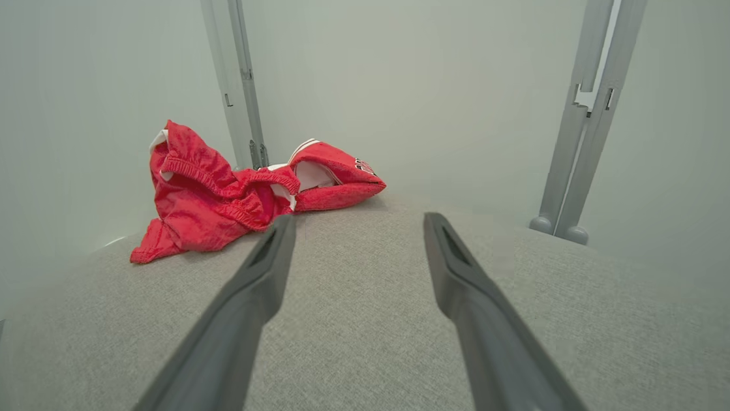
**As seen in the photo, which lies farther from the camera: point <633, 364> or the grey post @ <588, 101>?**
The grey post @ <588, 101> lies farther out.

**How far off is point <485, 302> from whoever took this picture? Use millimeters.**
The camera is 76 millimeters from point <485, 302>.

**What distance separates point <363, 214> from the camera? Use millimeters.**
Roughly 444 millimeters from the viewpoint.

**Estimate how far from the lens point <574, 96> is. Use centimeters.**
57.5 centimeters.

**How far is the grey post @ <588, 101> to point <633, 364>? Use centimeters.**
roughly 47.9 centimeters

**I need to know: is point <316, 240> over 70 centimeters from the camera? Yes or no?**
No.

